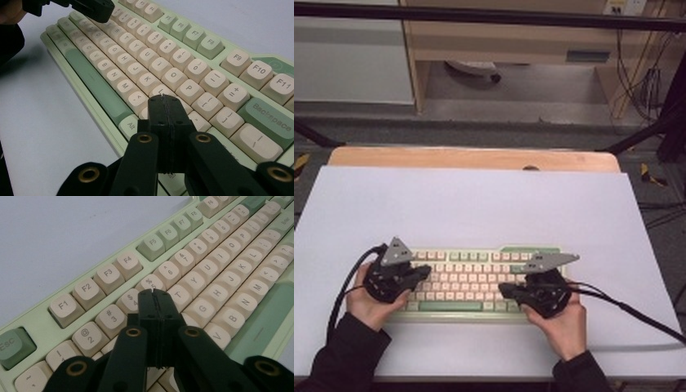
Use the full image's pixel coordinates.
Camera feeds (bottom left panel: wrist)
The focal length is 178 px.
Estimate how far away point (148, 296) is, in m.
0.088
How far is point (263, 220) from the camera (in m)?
0.179
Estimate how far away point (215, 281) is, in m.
0.142
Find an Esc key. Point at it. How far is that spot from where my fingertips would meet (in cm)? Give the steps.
Where the fingertips would meet: pixel (149, 306), depth ~ 11.4 cm
Esc key: pixel (11, 345), depth ~ 10.3 cm
Ahead = object depth - fingertip depth = 10.3 - 11.4 = -1.1 cm
Right of the fingertips ~ -8.1 cm
Down from the fingertips ~ 2.3 cm
Distance = sqrt(ahead**2 + right**2 + down**2) = sqrt((-1.1)**2 + (-8.1)**2 + 2.3**2) = 8.5 cm
